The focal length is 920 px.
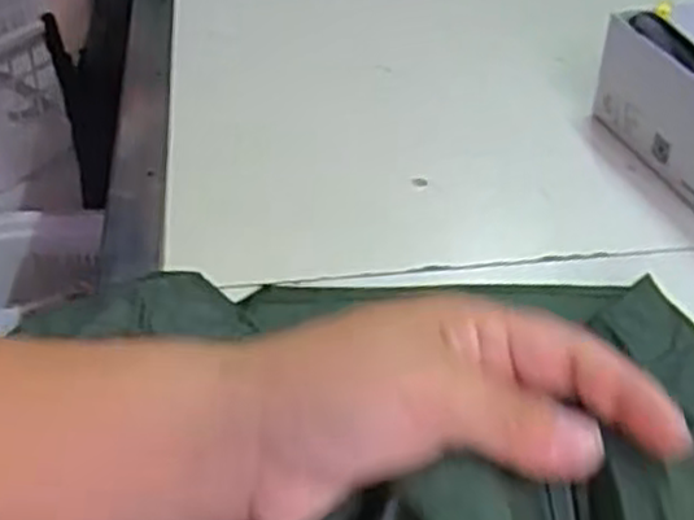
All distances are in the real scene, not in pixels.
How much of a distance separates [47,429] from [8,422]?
1.2 centimetres

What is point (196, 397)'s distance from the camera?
27.8 cm

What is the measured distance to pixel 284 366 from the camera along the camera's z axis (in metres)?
0.277

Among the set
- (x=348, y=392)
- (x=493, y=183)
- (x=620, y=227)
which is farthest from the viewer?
(x=493, y=183)

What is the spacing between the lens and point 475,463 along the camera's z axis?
0.864 ft

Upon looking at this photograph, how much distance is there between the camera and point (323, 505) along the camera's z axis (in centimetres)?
27.4

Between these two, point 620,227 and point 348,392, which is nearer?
point 348,392

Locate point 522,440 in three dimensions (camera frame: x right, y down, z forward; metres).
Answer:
(0.052, 0.053, 0.268)

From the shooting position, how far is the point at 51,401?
0.940 ft

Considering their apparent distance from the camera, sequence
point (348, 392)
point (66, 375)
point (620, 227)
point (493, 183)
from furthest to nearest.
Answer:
point (493, 183) → point (620, 227) → point (66, 375) → point (348, 392)

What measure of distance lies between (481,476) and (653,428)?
0.052 metres

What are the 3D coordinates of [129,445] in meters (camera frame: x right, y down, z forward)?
(-0.064, 0.054, 0.280)

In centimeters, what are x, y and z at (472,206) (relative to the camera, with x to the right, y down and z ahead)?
(22.1, -9.3, 159.2)

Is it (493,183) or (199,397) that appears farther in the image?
(493,183)

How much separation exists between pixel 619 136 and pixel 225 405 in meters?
0.852

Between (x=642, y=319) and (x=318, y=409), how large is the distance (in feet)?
1.700

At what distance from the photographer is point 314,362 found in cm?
27.4

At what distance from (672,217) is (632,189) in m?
0.059

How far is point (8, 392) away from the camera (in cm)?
28.9

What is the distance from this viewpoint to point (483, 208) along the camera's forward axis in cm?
157.8

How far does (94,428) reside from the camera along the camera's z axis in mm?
281

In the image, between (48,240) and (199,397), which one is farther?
(48,240)
